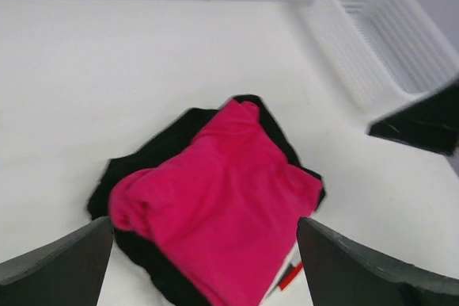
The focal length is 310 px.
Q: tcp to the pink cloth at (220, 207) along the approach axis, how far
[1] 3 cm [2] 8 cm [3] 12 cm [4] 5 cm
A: 3
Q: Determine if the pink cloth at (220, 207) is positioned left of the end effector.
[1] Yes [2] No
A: 2
